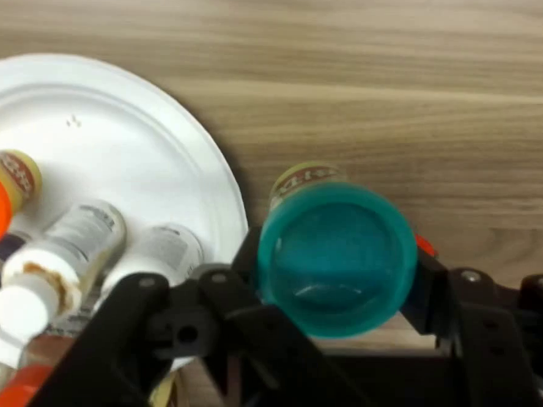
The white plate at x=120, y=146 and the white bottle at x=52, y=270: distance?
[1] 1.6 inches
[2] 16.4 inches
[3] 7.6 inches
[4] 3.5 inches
[4] 3.5 inches
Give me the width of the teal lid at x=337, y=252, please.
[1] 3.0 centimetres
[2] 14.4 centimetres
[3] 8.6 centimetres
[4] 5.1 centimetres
[4] 5.1 centimetres
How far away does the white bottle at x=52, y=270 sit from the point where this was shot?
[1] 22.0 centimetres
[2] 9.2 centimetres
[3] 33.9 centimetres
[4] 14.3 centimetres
[1] 22.0 centimetres
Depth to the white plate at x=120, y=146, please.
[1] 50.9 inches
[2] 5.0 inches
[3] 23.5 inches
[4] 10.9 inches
[4] 10.9 inches
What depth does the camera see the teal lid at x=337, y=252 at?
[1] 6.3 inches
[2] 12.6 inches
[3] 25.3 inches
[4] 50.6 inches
[1] 6.3 inches
